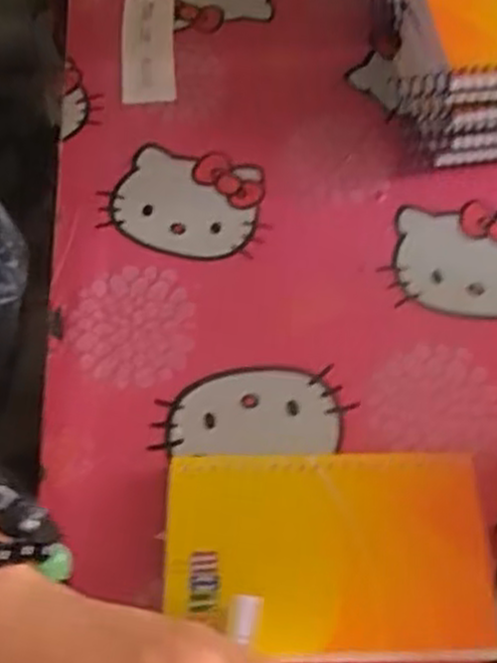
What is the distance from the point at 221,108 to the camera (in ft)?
1.524

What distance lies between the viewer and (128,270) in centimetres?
40.3

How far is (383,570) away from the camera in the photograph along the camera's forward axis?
31.9 centimetres

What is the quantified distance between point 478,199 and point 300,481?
0.628 ft

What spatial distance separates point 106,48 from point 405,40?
183 mm

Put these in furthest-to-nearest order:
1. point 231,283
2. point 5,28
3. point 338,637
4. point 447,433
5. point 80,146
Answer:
point 5,28 → point 80,146 → point 231,283 → point 447,433 → point 338,637

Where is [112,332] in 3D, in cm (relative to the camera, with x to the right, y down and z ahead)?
(-6.6, 0.0, 38.6)

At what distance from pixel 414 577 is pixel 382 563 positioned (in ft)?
0.046

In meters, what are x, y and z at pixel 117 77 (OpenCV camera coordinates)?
(-0.079, -0.154, 0.470)

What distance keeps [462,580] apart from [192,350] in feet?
0.516

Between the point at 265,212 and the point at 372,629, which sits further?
the point at 265,212

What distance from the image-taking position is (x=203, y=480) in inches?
13.36

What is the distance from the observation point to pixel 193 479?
0.340 m

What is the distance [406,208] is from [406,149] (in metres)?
0.039

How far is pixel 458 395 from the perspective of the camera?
0.367 m

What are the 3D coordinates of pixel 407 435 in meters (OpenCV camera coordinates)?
(0.072, 0.047, 0.356)

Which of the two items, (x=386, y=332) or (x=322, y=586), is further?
(x=386, y=332)

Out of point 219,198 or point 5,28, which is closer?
point 219,198

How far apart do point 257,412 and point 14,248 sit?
796mm

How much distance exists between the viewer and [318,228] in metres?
0.418

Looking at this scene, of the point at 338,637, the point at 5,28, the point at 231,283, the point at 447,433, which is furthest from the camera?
the point at 5,28

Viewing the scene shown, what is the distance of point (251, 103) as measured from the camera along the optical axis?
1.531ft

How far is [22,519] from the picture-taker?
0.253m
